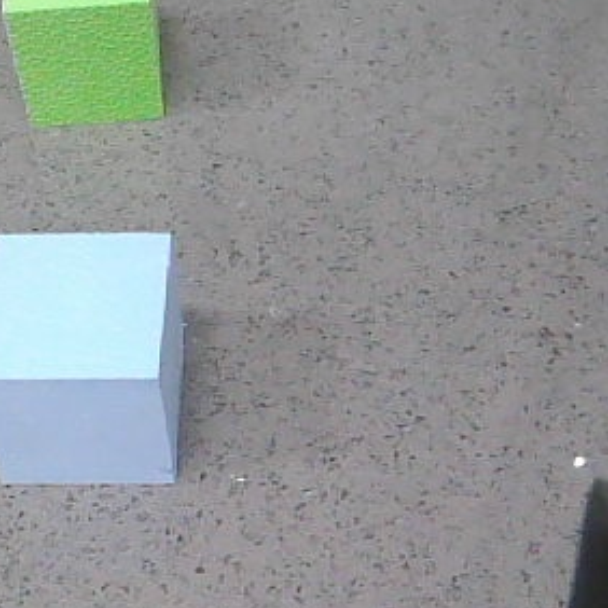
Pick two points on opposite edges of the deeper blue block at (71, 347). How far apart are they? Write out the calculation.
Actual size ≈ 8.3 cm
Opposite edges: (71, 233), (71, 484)
Size in the image = 484 − 233 = 251 px
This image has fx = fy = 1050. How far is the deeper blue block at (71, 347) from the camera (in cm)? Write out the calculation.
Distance = focal length × actual size / size in the image = 1050 × 8.3 / 251 = 34.7 cm
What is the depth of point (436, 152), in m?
0.458
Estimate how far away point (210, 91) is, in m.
0.493
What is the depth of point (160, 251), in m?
0.342
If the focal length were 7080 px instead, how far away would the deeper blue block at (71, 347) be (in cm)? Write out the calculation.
Distance = focal length × actual size / size in the image = 7080 × 8.3 / 251 = 234.1 cm
